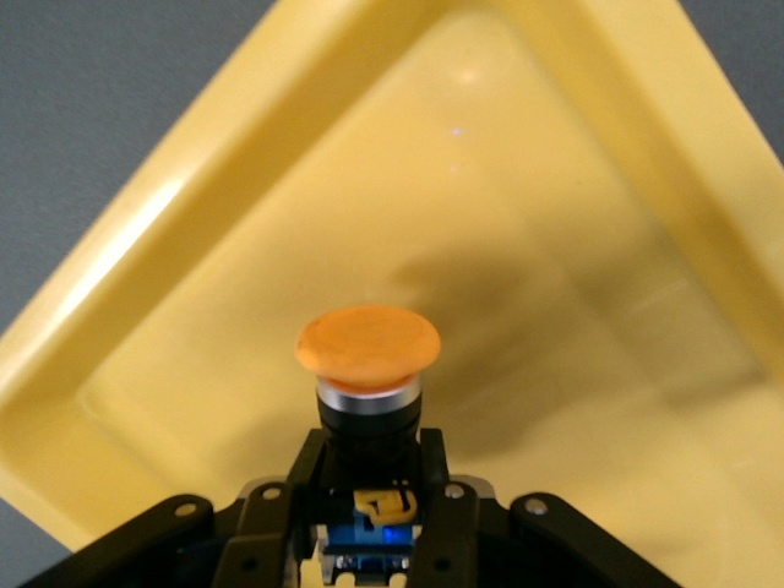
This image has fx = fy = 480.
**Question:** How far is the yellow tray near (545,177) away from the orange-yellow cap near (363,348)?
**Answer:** About 2.9 inches

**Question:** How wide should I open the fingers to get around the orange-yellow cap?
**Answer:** About 1.5 inches

